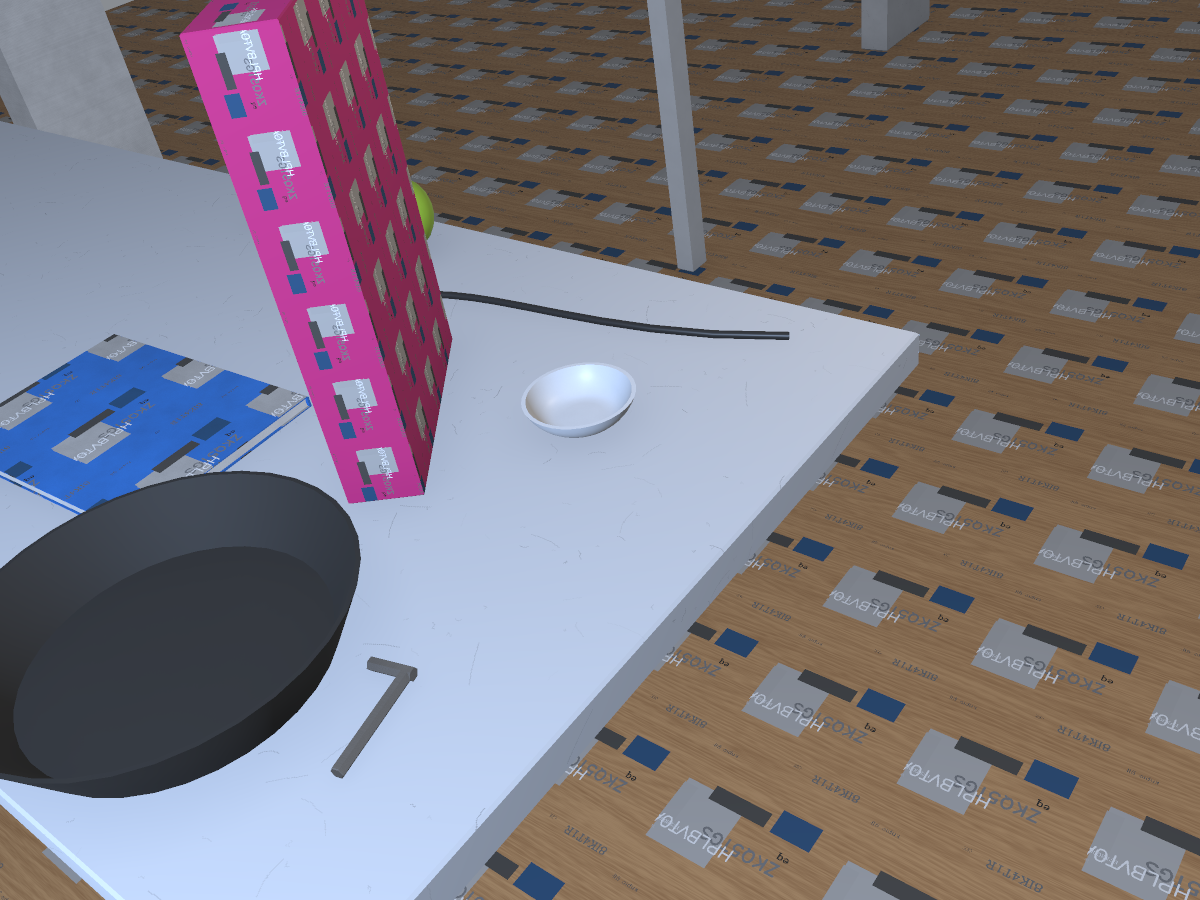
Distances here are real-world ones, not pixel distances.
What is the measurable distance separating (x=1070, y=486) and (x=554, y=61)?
244.4cm

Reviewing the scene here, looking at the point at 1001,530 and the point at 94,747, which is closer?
the point at 94,747

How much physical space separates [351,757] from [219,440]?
33.3 centimetres

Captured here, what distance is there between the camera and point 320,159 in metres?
0.613

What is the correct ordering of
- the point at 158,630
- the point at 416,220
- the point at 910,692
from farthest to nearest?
the point at 910,692, the point at 416,220, the point at 158,630

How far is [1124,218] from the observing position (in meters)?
2.283

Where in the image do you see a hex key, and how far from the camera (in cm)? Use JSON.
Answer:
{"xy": [378, 711], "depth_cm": 59.9}

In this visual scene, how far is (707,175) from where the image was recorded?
2.735 m

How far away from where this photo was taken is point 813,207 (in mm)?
2520

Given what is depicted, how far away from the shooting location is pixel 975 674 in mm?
1429

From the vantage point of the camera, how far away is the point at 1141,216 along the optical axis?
7.479ft

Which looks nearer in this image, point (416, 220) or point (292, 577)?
point (292, 577)

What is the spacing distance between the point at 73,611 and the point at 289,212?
0.947 ft

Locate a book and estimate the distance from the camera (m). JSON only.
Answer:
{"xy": [133, 423], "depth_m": 0.863}

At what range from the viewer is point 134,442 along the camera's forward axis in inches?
33.11

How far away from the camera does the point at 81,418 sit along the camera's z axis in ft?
2.886

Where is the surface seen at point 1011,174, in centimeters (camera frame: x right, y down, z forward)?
(91.2, -61.0, 250.8)

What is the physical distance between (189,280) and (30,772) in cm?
59.0

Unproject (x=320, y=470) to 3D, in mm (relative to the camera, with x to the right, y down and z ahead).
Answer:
(-196, 14, 795)
